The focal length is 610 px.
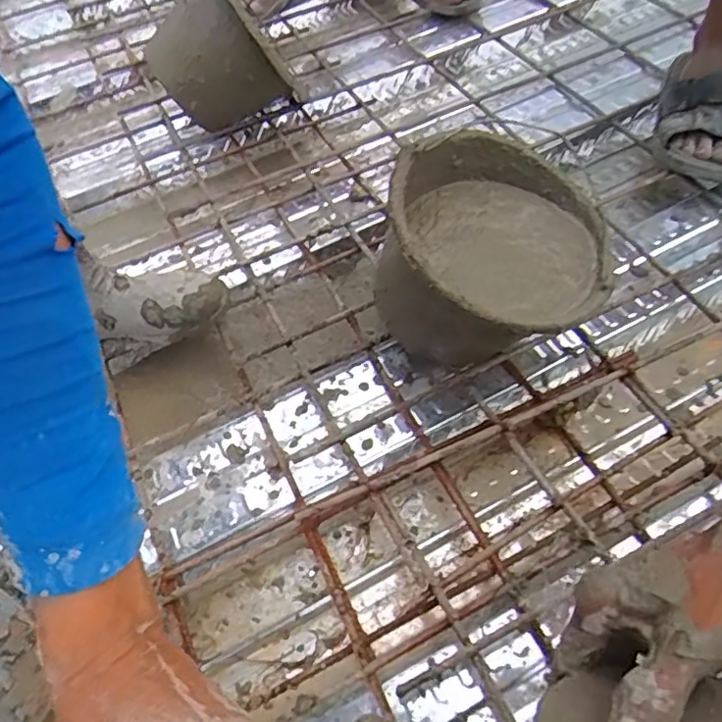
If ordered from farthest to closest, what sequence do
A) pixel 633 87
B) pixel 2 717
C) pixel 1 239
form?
pixel 633 87, pixel 2 717, pixel 1 239

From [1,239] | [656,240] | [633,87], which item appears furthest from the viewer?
[633,87]

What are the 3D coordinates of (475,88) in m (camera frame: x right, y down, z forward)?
(0.222, -0.528, 1.176)

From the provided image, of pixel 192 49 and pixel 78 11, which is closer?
pixel 192 49

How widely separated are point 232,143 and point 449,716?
2.887 feet

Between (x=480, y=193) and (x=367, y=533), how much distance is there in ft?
1.312

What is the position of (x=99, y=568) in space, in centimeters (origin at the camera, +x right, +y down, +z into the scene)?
(-11.4, 9.1, 26.5)

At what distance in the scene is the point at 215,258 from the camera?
0.867 metres

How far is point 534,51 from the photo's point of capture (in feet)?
3.863

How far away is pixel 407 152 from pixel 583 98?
57.5cm

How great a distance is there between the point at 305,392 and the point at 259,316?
6.38 inches

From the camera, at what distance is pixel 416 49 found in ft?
3.679

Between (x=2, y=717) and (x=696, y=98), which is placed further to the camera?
(x=696, y=98)

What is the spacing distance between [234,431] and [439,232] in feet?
1.057

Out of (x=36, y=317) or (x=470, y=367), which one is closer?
(x=36, y=317)

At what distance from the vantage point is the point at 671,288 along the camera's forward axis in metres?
0.747

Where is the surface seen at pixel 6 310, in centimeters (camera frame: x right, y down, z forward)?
(-14.5, -2.1, 24.8)

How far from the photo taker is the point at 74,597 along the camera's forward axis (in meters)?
0.267

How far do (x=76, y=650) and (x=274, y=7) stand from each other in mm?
1282

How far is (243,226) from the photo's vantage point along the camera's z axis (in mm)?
899

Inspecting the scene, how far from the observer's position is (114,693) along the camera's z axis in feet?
0.839

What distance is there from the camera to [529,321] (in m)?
0.544

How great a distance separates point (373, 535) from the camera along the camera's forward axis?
673 millimetres
